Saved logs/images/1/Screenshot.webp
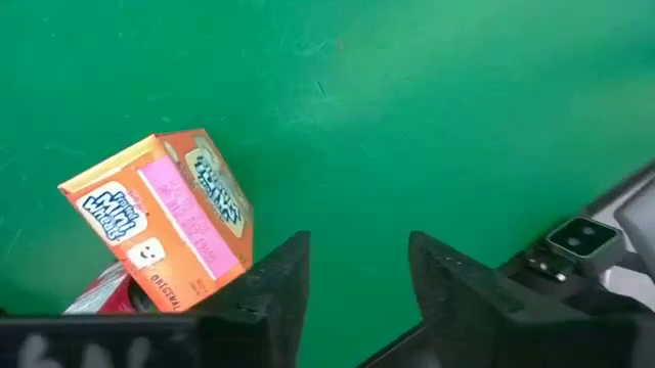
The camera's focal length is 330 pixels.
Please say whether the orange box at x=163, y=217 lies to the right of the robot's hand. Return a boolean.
false
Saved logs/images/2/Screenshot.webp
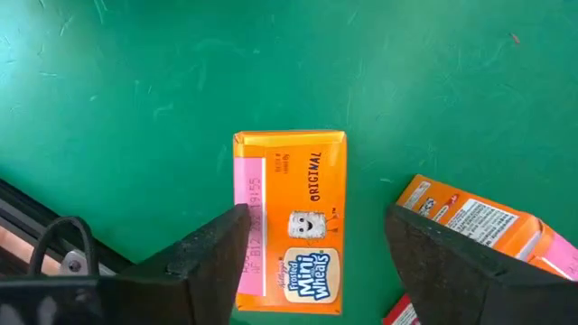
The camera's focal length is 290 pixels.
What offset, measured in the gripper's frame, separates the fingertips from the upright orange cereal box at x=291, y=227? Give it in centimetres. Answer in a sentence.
The end effector reaches the upright orange cereal box at x=291, y=227 with its fingertips after moving 1.0 centimeters to the left, 0.4 centimeters down and 0.1 centimeters back.
